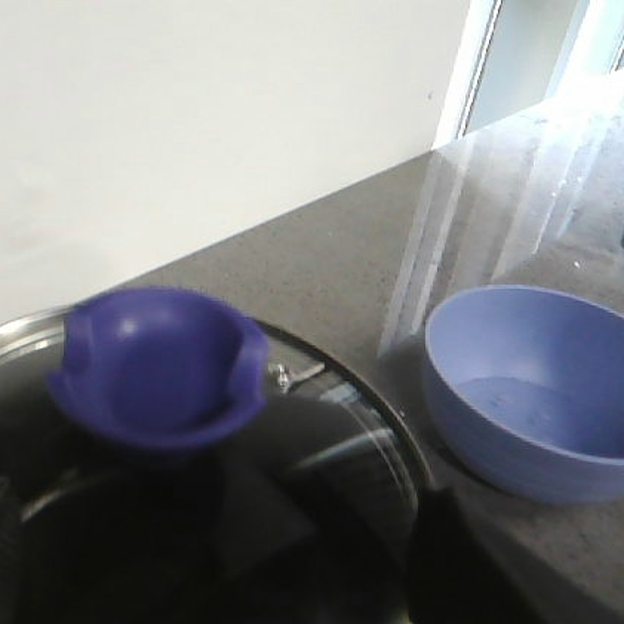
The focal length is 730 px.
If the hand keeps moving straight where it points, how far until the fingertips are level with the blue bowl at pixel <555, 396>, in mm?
Approx. 321 mm
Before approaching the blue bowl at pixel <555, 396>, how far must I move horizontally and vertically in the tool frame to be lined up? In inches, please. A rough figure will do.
Right by 9 in, then down by 5 in
